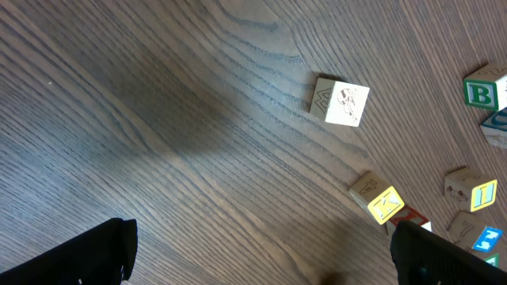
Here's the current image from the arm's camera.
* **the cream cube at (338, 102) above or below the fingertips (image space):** above
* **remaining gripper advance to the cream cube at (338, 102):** 11.3 centimetres
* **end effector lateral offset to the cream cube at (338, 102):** 6.3 centimetres right
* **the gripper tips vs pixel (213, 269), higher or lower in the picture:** higher
